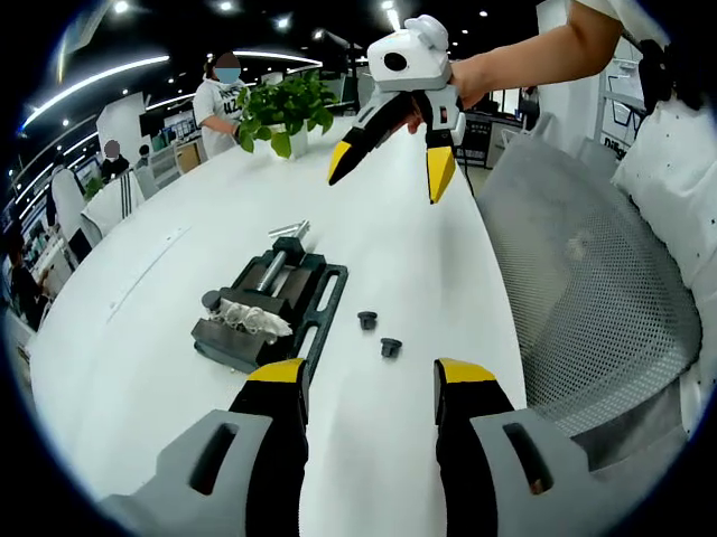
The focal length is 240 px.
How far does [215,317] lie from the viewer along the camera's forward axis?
17.8 centimetres

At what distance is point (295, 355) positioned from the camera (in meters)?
0.197

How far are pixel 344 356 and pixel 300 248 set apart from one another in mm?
134

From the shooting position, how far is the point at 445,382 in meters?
0.086

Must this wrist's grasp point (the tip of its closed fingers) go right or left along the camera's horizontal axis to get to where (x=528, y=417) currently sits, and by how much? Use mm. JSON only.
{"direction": "right", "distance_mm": 48}

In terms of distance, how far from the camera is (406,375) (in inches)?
7.21

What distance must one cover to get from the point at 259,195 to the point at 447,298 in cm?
46.5

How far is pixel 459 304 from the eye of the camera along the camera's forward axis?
0.239m

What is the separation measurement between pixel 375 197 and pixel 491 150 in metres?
2.727

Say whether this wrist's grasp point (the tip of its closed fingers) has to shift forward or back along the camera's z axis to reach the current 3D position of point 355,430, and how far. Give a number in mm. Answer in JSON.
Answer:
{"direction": "forward", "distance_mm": 32}

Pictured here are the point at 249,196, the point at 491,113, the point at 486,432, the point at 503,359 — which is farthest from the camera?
the point at 491,113

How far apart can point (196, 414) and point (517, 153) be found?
533mm

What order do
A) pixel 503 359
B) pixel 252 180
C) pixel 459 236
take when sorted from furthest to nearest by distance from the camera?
pixel 252 180
pixel 459 236
pixel 503 359

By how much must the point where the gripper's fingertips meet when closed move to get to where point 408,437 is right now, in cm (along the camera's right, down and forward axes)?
(2.7, 7.6, 2.5)

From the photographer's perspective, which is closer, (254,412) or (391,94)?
(254,412)

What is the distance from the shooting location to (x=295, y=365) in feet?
0.321

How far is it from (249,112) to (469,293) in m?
0.756

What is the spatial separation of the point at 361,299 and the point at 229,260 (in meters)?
0.217

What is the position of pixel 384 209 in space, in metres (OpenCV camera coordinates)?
(0.030, -0.088, 0.403)

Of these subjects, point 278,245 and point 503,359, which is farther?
point 278,245

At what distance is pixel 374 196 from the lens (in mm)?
446

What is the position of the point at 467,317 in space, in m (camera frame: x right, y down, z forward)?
(0.104, 0.059, 0.226)

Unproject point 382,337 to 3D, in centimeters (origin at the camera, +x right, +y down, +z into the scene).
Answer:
(1.4, 7.2, 21.5)

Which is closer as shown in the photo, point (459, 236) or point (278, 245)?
point (278, 245)

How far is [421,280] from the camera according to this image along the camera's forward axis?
0.270 metres

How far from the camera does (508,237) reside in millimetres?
293

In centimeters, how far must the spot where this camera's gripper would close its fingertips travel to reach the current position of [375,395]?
7.5
